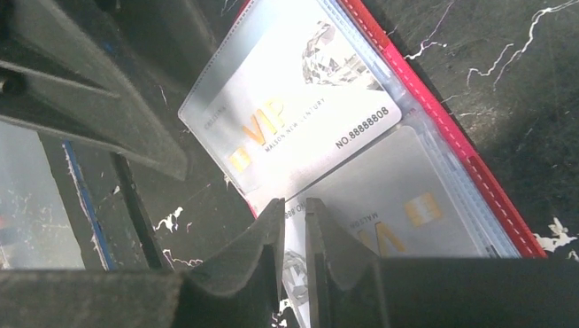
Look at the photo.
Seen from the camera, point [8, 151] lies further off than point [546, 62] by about 40cm.
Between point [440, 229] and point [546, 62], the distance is 6cm.
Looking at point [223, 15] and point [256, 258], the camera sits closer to point [256, 258].
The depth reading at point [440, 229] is 12cm.
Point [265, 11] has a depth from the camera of 15cm.
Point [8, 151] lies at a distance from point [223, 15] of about 46cm.
